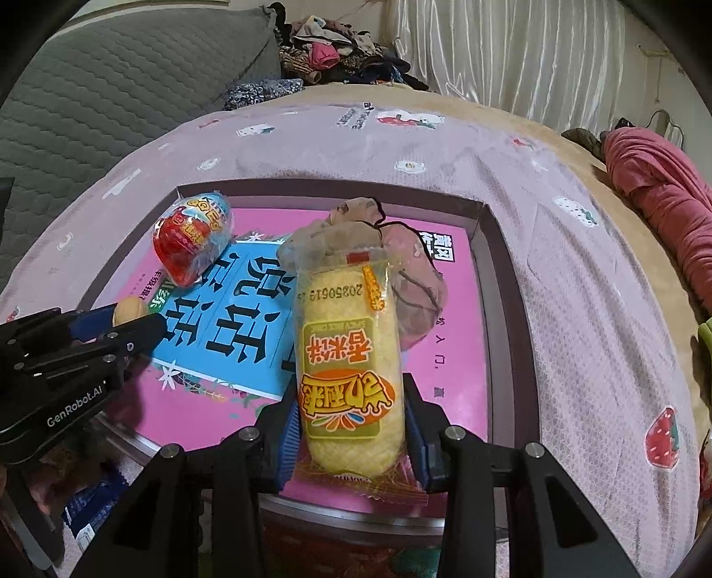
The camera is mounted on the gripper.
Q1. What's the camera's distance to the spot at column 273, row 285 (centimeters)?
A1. 17.6 centimeters

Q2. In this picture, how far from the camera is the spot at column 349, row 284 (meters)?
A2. 0.106 meters

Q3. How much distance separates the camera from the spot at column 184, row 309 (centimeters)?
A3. 16.4 centimeters

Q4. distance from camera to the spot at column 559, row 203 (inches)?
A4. 10.3 inches

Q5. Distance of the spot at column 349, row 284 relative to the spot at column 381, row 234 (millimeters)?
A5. 48 millimeters

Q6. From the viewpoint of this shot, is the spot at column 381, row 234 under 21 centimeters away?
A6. yes

